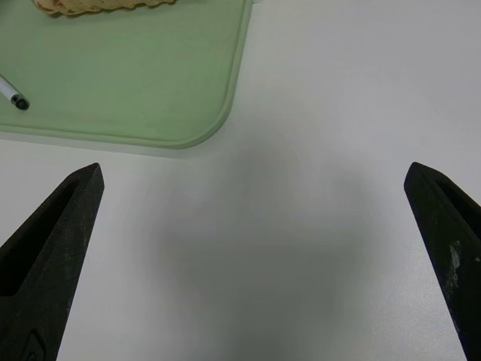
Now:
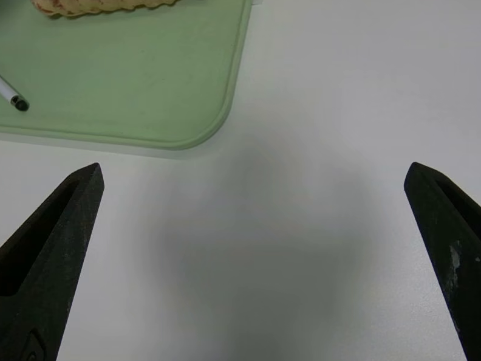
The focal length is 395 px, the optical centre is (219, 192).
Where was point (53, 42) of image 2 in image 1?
[53, 40]
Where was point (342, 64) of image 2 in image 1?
[343, 63]
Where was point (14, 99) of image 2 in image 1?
[14, 98]
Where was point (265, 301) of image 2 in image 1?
[266, 300]
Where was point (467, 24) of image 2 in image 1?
[468, 23]
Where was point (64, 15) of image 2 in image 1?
[64, 14]
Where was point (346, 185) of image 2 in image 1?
[347, 185]
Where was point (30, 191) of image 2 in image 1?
[30, 191]
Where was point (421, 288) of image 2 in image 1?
[421, 288]
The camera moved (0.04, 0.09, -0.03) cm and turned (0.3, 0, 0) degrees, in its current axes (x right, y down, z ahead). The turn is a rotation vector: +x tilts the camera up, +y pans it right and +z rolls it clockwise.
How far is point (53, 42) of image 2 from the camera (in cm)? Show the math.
Same point in image 1: (53, 40)
Lens distortion: small
Corrected for the turn = (53, 40) rotated by (-0.3, 0, 0) degrees = (53, 42)
Disparity in x = 53 − 53 = 0 px, too small to triangulate
Estimated depth ≈ 29.7 cm
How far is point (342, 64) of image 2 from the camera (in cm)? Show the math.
Same point in image 1: (343, 63)
Lens distortion: small
Corrected for the turn = (343, 63) rotated by (-0.3, 0, 0) degrees = (343, 65)
Disparity in x = 343 − 342 = 1 px, too small to triangulate
Estimated depth ≈ 23.2 cm
